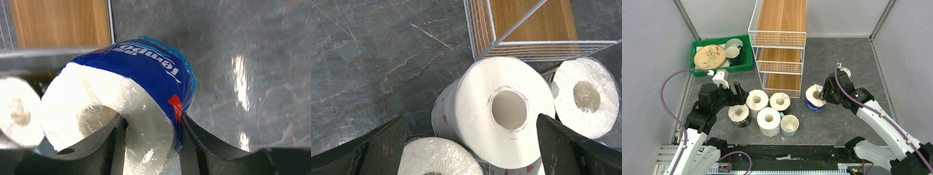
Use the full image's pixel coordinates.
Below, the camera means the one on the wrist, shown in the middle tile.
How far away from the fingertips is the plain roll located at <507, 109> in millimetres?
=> 95 millimeters.
